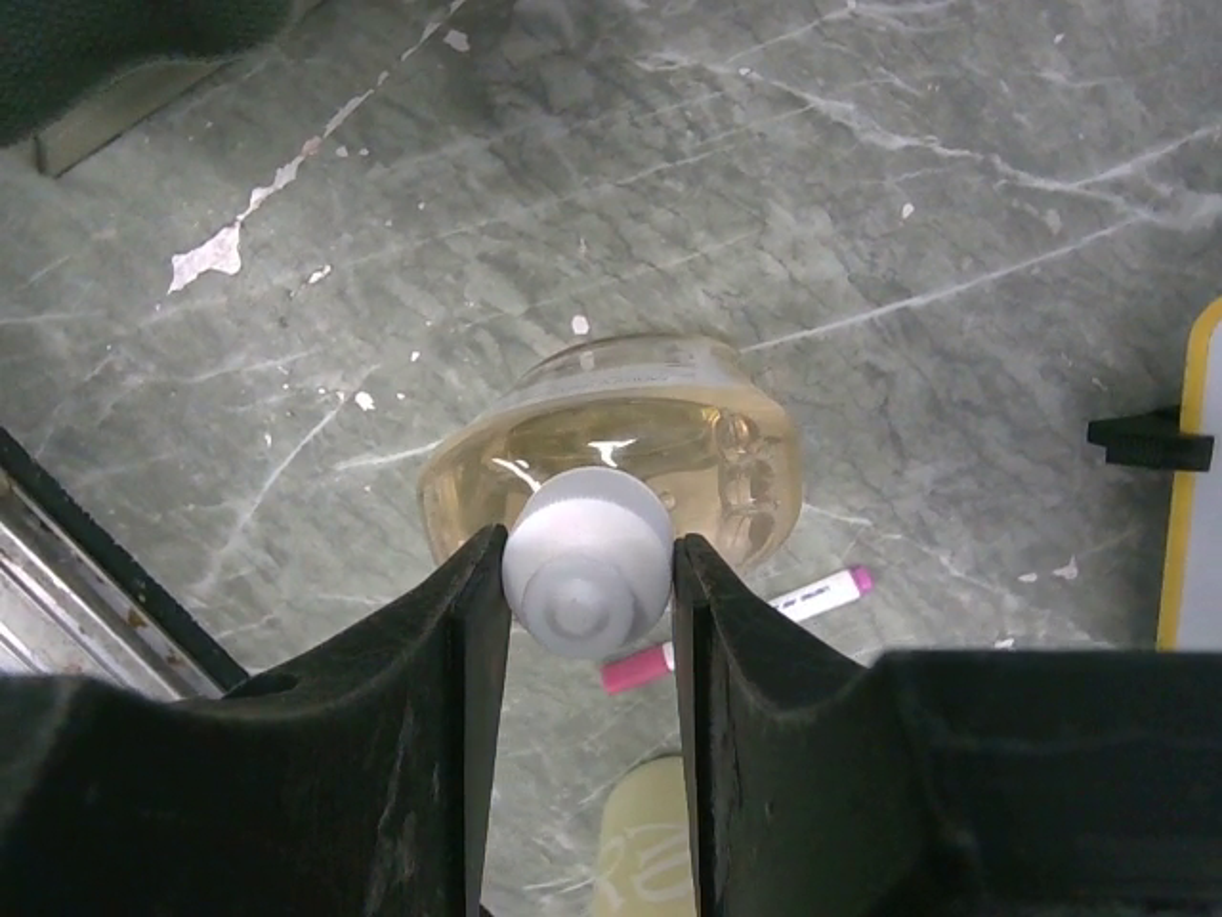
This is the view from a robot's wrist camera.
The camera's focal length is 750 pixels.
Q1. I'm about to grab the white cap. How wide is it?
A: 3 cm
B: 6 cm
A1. A

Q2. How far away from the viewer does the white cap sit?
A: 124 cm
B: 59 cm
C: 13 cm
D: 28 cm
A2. C

